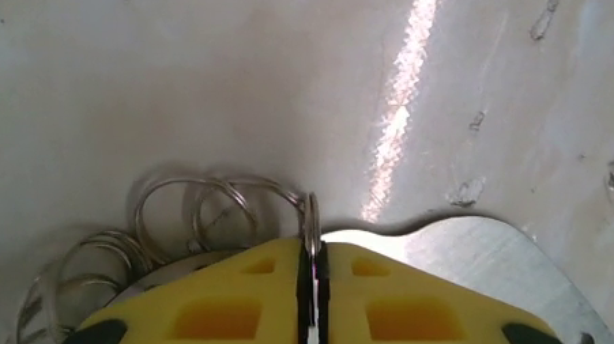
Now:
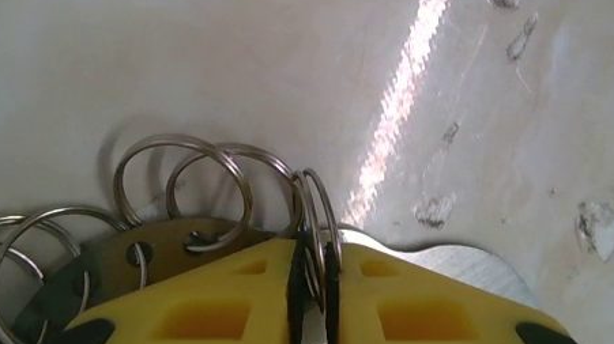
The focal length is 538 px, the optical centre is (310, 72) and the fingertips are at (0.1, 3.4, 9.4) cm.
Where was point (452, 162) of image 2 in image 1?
[480, 148]
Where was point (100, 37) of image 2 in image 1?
[128, 100]
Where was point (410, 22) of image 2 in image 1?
[427, 24]
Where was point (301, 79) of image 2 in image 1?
[324, 100]
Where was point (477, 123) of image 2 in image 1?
[502, 107]
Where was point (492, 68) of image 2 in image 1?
[515, 53]
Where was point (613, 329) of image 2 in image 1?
out of view
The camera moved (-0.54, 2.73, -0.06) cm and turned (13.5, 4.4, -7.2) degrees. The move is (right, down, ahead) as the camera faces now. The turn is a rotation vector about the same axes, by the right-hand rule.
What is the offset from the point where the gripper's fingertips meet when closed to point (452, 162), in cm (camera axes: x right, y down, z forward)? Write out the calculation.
Match in image 1: (480, 148)
Lens distortion: small
Without the rotation = (480, 148) rotated by (-13.5, -4.4, 7.2) degrees = (426, 301)
Shift in y = 301 − 162 = 139 px
Pixels from centre = 301 − 72 = 229 px
Depth = (focal length × move down − pixels from centre × move ahead) / shift = (538 × 2.73 − 229 × (-0.06)) / 139 = (1468.74 − (-13.74)) / 139 = 1482.48 / 139 = 10.7 cm
Right of the camera = (x − centre x) × depth / focal length = (452 − 310) × 10.7 / 538 = 2.8 cm
Down from the camera = (y − centre y) × depth / focal length = (162 − 72) × 10.7 / 538 = 1.8 cm
Offset = (right, down, depth) − fingertips = (2.8, 1.8, 10.7) − (0.1, 3.4, 9.4) = (2.7, -1.6, 1.3) cm
Is that point where the fingertips would close? no
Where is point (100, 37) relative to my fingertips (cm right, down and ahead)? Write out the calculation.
Match in image 1: (128, 100)
Lens distortion: small
Without the rotation = (128, 100) rotated by (-13.5, -4.4, 7.2) degrees = (62, 206)
Shift in y = 206 − 37 = 169 px
Pixels from centre = 206 − 72 = 134 px
Depth = (focal length × move down − pixels from centre × move ahead) / shift = (538 × 2.73 − 134 × (-0.06)) / 169 = (1468.74 − (-8.04)) / 169 = 1476.78 / 169 = 8.7 cm
Right of the camera = (x − centre x) × depth / focal length = (100 − 310) × 8.7 / 538 = -3.4 cm
Down from the camera = (y − centre y) × depth / focal length = (37 − 72) × 8.7 / 538 = -0.6 cm
Offset = (right, down, depth) − fingertips = (-3.4, -0.6, 8.7) − (0.1, 3.4, 9.4) = (-3.5, -4.0, -0.7) cm
Is that point where the fingertips would close? no
